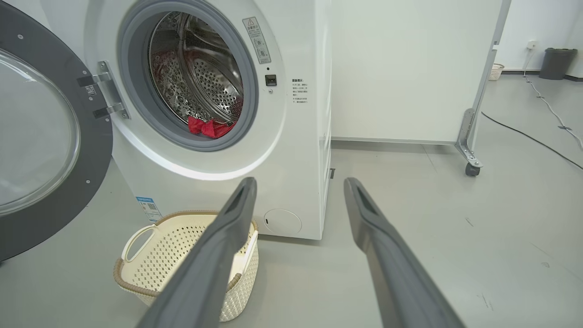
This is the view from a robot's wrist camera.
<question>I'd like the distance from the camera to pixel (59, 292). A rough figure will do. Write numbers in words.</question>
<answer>fifty-four centimetres</answer>
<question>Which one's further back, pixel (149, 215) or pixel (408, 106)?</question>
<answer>pixel (408, 106)</answer>
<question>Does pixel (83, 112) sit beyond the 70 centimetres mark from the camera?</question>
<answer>nope</answer>
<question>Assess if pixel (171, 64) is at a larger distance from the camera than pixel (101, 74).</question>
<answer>yep</answer>
